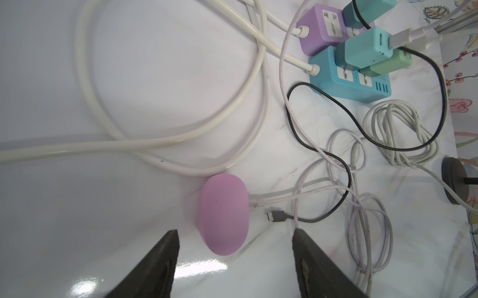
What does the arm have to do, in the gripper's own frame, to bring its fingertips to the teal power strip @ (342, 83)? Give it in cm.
right by 13.8 cm; up by 5.7 cm; forward by 16.7 cm
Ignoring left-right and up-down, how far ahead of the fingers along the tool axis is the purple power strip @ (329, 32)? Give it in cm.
19.4 cm
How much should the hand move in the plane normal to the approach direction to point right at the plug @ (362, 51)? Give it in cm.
right by 14.1 cm; up by 9.2 cm
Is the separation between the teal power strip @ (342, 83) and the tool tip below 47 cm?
yes
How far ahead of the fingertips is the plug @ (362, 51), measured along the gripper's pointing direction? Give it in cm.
15.0 cm
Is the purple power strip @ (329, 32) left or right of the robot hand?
right
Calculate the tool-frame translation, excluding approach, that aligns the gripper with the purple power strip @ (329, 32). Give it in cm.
right by 12.1 cm; up by 11.3 cm
